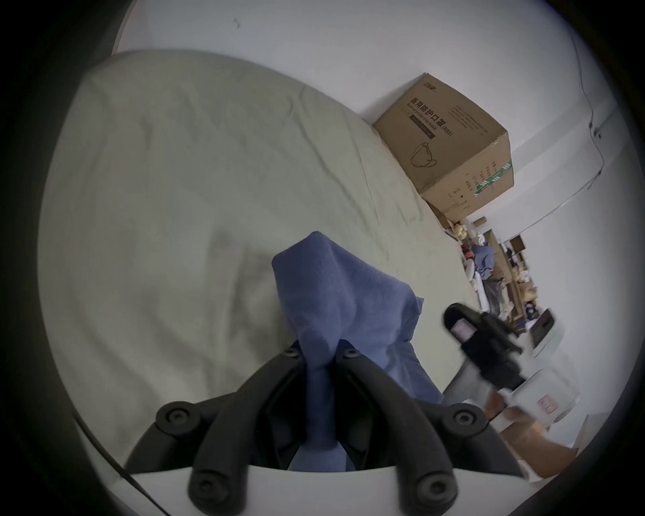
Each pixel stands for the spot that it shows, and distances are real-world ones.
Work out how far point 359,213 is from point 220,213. 23.3 cm
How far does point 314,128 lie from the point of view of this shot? 39.7 cm
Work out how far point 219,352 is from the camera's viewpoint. 12.6 cm
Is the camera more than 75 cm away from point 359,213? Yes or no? no
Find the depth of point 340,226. 27.9 cm
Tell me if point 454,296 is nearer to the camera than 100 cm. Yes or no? yes
